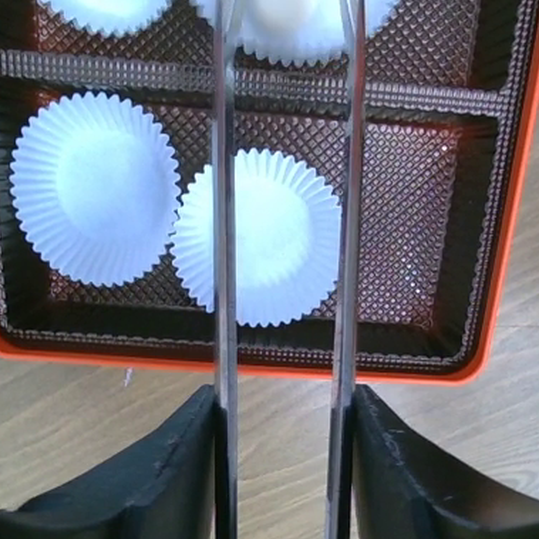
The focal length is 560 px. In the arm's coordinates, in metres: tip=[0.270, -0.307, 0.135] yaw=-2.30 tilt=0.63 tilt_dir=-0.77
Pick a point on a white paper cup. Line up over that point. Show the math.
White paper cup: pixel (94, 178)
Where the gripper would land: (280, 322)
Gap right in the image: about -0.072 m
Gap up in the image: about 0.059 m
Image right, in the arm's axes = (cos(yaw), sin(yaw)) = (cos(-2.30), sin(-2.30)) = (-0.666, -0.746)
Image up, in the arm's axes = (-sin(yaw), cos(yaw)) = (0.746, -0.666)
Move = gap right * image right + gap up * image up = -0.072 * (-0.666, -0.746) + 0.059 * (0.746, -0.666) = (0.092, 0.014) m
New position = tip + move = (0.270, -0.307) + (0.092, 0.014) = (0.362, -0.293) m
Distance to move = sqrt(0.092^2 + 0.014^2) = 0.093 m
Lined up to begin with (within 0.02 m)? 0.093 >= 0.02, so no
